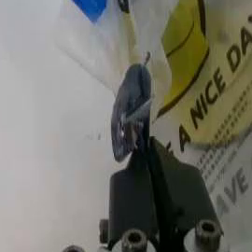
The garbage bag at (241, 89) lies at roughly 35.8 cm from the camera.
In camera coordinates, pixel (51, 173) has a depth of 60.8 cm.
In the real scene, pixel (36, 140) and the garbage bag at (241, 89) are separated by 39.6 cm, point to point.
